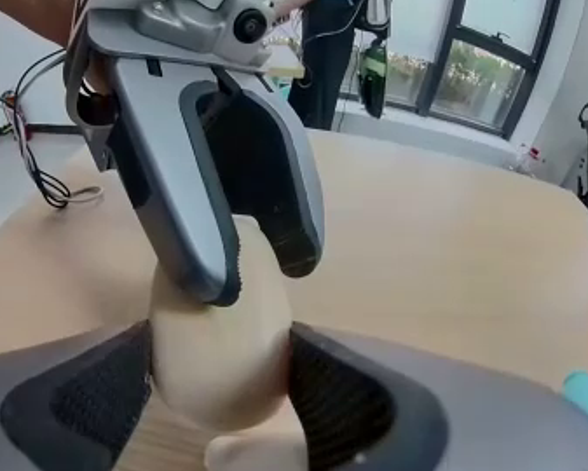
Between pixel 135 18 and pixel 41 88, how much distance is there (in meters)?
2.395

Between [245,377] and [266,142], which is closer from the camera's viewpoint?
[245,377]

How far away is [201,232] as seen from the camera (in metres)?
0.081

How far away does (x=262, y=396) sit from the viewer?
88mm

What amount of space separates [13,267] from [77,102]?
0.211m

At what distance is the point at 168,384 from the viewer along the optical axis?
3.18 inches

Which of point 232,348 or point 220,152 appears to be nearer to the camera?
point 232,348

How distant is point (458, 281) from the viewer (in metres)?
0.262

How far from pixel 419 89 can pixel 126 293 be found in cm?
230.9

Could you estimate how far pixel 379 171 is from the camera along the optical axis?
369 millimetres

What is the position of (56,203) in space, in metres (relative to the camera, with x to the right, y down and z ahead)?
(-0.270, -0.030, 0.224)

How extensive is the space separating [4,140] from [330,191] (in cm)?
281.2

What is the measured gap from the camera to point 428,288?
0.249 meters

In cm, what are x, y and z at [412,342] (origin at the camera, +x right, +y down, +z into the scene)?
(9.6, 8.5, 20.9)

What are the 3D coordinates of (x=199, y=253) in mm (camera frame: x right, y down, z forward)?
(-29, 6, 79)

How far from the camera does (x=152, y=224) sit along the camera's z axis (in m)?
0.080

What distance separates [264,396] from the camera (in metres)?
0.089

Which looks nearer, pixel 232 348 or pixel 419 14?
pixel 232 348

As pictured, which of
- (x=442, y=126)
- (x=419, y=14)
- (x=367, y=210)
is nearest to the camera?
(x=367, y=210)

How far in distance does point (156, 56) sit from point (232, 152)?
0.067m

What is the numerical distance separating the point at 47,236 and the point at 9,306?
8.5cm

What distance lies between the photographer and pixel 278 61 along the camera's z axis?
0.935 meters

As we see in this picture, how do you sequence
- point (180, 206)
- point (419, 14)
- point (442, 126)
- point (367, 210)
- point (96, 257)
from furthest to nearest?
point (442, 126)
point (419, 14)
point (367, 210)
point (96, 257)
point (180, 206)
